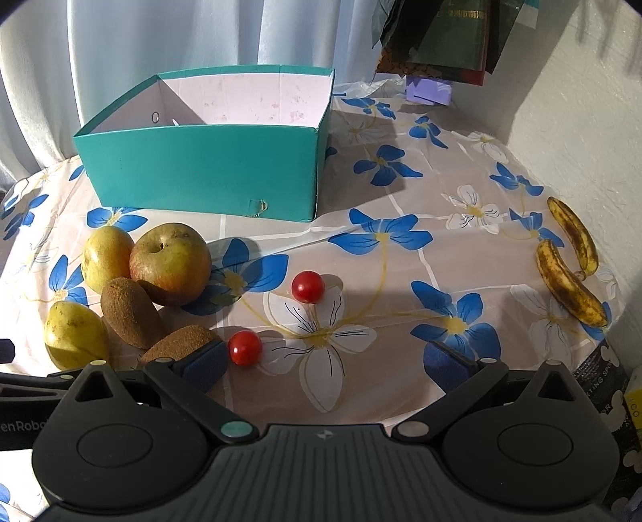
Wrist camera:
Operator: Determine whether the surface at (338, 416) is located at a distance greater than 100mm from the camera.
Robot: yes
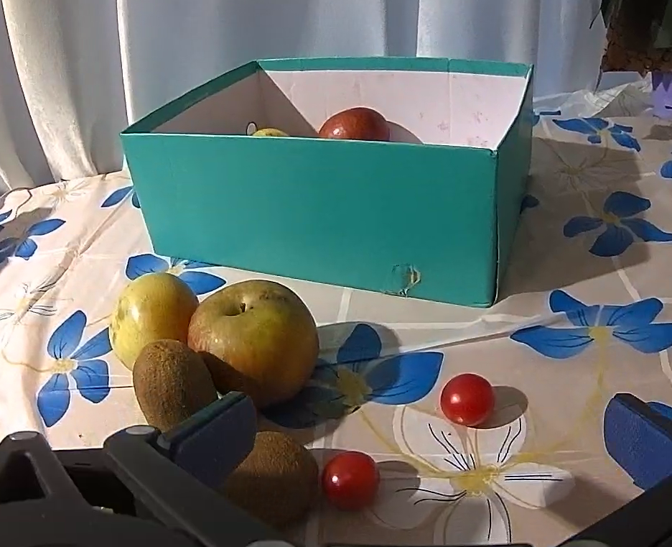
Operator: Determine whether the surface at (349, 369) is located at a distance greater than 500mm from the camera.
Robot: no
